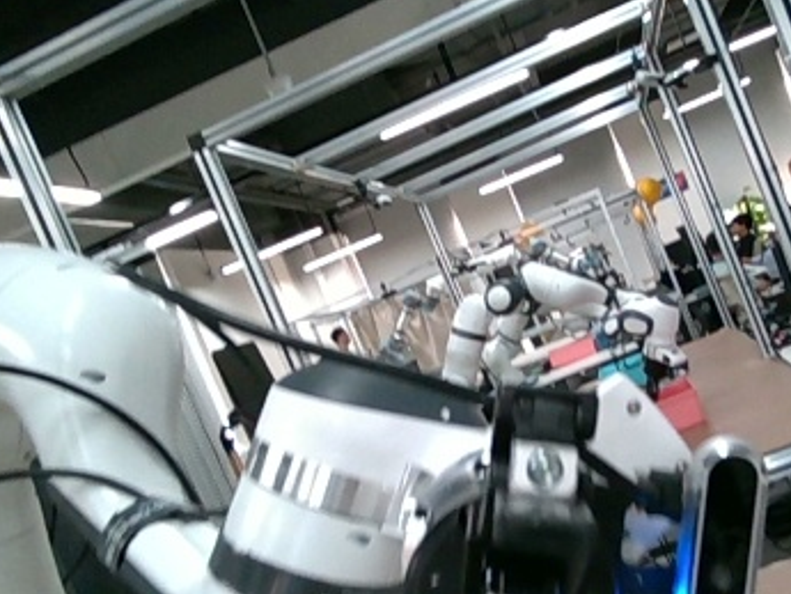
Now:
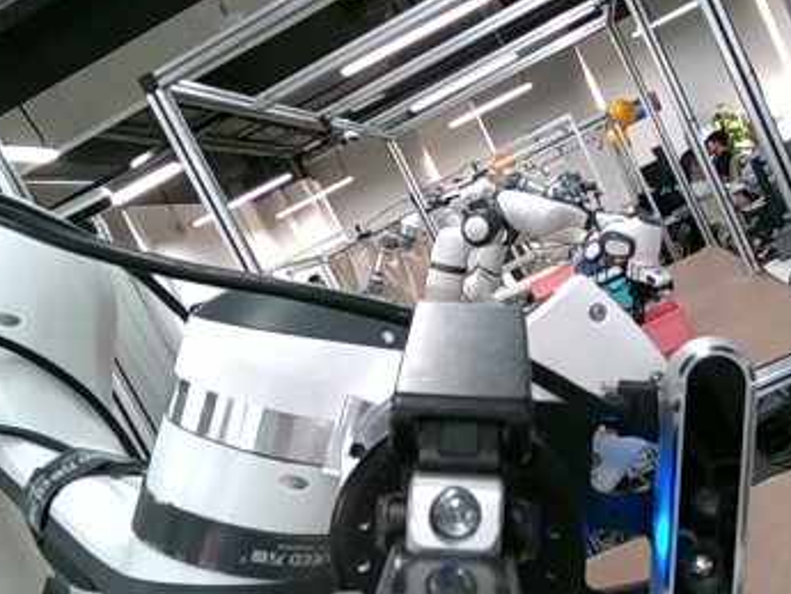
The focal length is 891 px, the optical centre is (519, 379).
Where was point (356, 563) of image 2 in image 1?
moved
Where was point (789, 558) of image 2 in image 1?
out of view
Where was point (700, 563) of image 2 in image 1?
moved
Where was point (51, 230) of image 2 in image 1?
moved
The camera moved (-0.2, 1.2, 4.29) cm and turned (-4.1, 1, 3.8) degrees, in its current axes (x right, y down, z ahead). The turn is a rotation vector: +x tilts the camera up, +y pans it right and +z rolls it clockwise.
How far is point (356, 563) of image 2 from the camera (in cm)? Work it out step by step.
In image 1: it moved, so can't triangulate
Depth ≈ 20.6 cm
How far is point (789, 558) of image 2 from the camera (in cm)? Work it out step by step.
In image 1: out of view, so can't triangulate
Depth ≈ 111.7 cm
